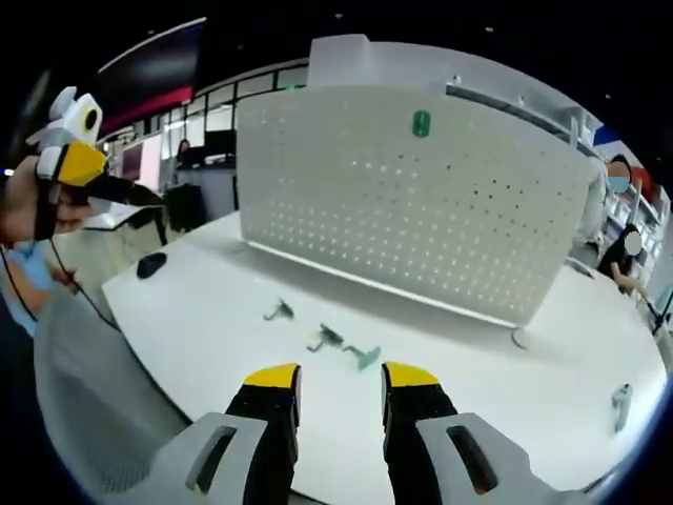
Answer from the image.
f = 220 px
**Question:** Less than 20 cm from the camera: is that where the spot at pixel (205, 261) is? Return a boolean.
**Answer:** False

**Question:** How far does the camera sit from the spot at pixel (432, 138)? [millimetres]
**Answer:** Approx. 281 mm

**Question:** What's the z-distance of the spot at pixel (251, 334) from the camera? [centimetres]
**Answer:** Approx. 31.4 cm

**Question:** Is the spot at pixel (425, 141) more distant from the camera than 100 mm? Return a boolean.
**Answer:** True

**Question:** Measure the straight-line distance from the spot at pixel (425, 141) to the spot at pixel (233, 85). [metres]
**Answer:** Approx. 4.909 m

